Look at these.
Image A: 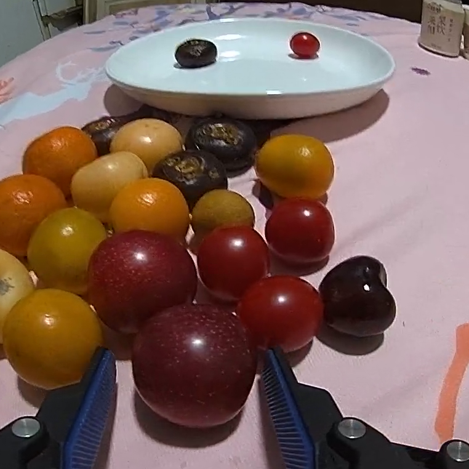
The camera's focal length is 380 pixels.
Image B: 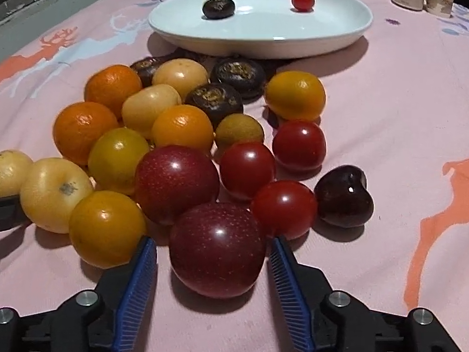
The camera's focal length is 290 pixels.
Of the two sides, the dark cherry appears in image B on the right.
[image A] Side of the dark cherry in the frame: right.
